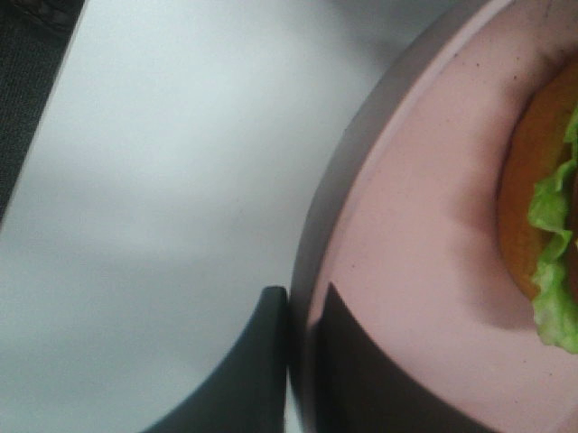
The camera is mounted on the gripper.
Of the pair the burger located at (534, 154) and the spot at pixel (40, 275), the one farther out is the spot at pixel (40, 275).
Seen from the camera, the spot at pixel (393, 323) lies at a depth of 5.4 in.
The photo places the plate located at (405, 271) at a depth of 5.4 in.
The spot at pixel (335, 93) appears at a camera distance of 8.7 in.
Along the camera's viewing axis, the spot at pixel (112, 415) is 8.4 in out.
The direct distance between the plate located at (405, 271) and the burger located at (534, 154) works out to 2.0 in.
